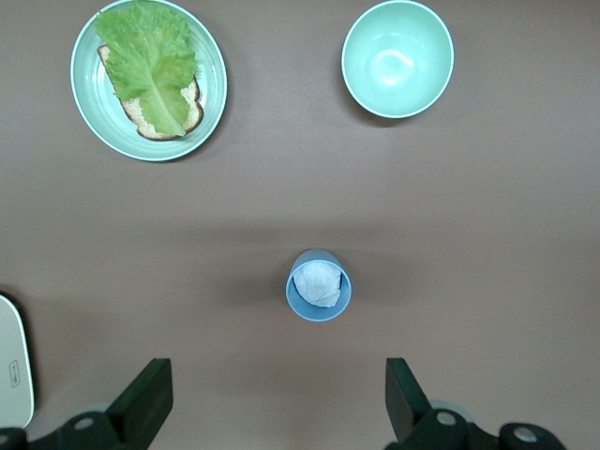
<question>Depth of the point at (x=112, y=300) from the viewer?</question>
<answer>21.5 in</answer>
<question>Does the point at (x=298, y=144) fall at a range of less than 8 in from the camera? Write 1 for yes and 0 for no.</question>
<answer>0</answer>
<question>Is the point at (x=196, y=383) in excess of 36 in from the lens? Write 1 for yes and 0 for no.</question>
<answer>0</answer>
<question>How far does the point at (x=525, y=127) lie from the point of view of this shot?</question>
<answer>19.8 in</answer>
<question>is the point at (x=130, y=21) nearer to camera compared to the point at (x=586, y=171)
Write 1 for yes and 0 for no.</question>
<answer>1</answer>
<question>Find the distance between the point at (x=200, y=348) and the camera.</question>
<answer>22.2 in</answer>
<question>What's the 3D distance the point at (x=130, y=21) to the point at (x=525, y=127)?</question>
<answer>21.2 in</answer>
